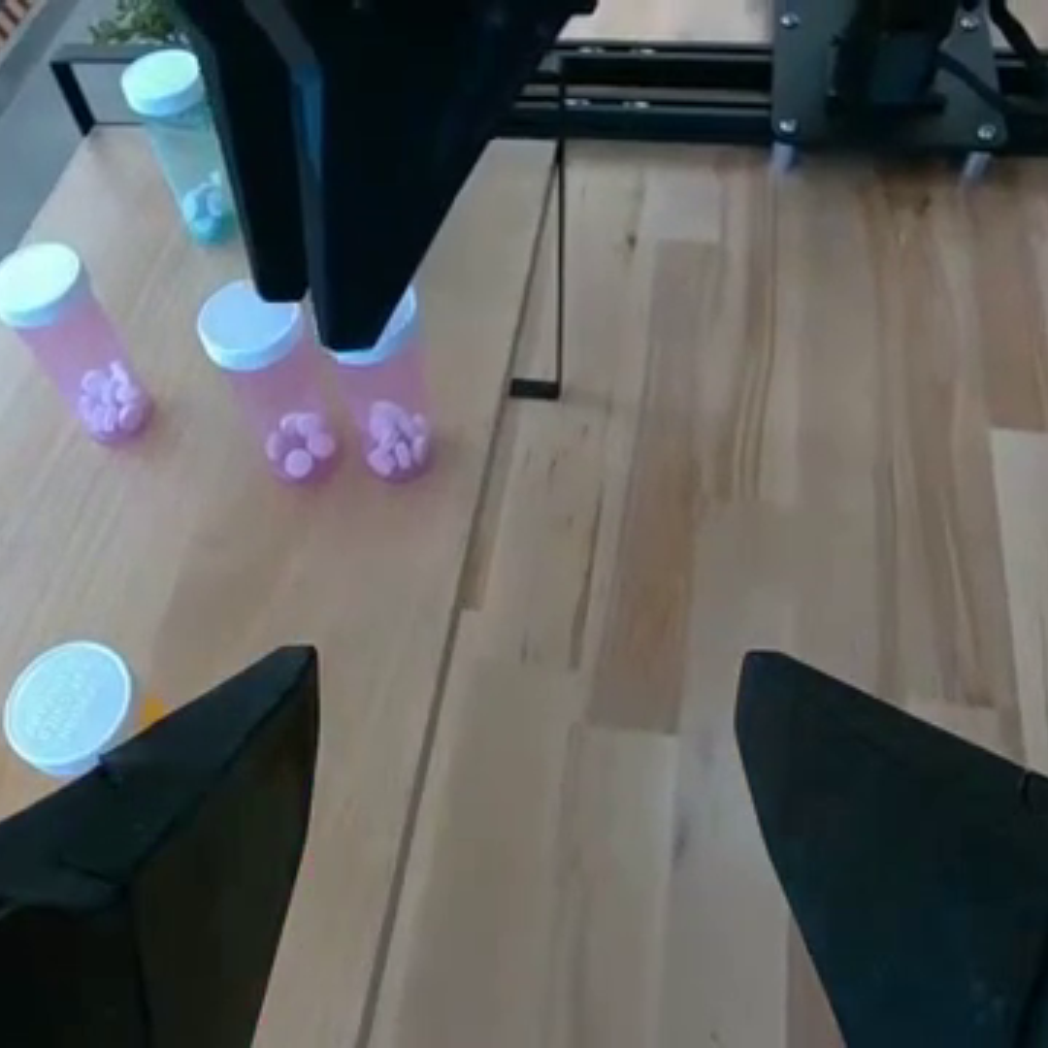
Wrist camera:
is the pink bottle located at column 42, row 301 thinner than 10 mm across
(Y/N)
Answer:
N
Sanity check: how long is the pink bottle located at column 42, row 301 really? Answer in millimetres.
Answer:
About 64 mm
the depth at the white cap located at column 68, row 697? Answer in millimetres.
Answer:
About 188 mm
